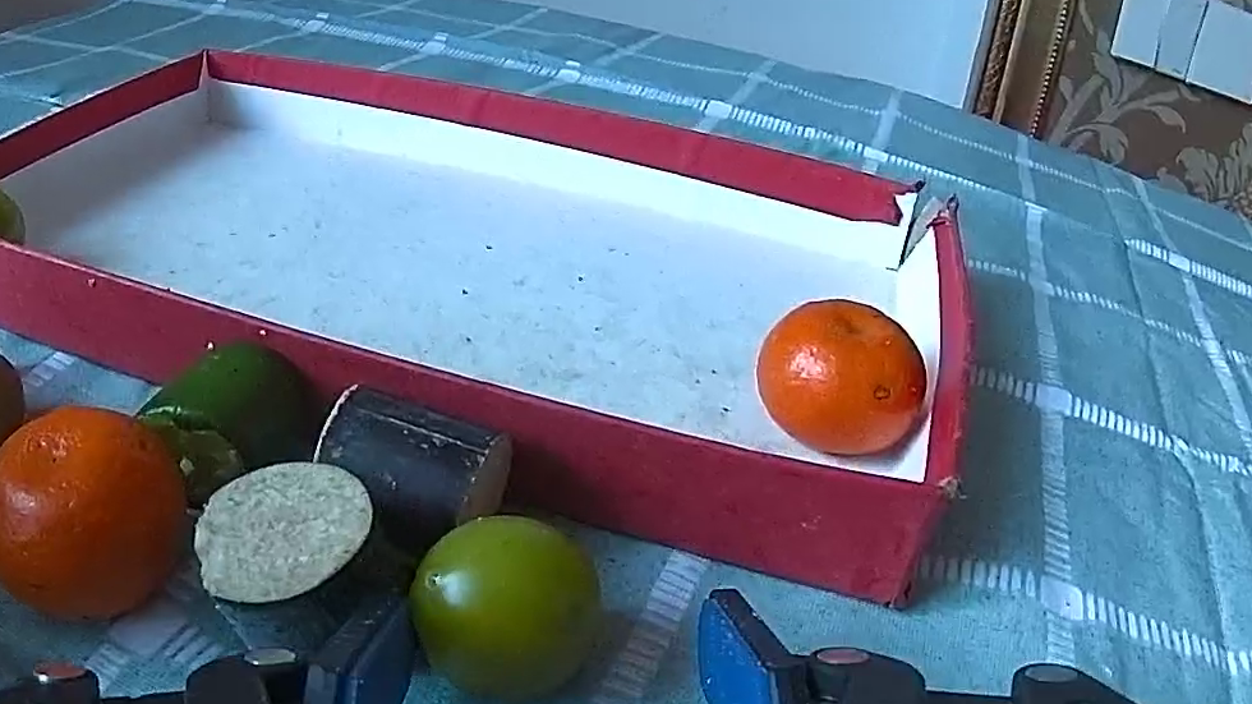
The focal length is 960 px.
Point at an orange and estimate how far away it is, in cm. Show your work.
Pixel: (837, 369)
Endpoints: (756, 377), (926, 377)
Apparent size = 926 - 756 = 170 px
True size ~ 4.5 cm
Distance = focal length * true size / apparent size = 960 * 4.5 / 170 = 25.4 cm
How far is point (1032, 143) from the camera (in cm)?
57.6
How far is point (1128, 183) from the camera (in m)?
0.539
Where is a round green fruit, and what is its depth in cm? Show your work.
Pixel: (503, 601)
Endpoints: (505, 515), (505, 699)
Apparent size = 699 - 515 = 184 px
True size ~ 3.2 cm
Distance = focal length * true size / apparent size = 960 * 3.2 / 184 = 16.7 cm
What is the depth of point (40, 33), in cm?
54.9
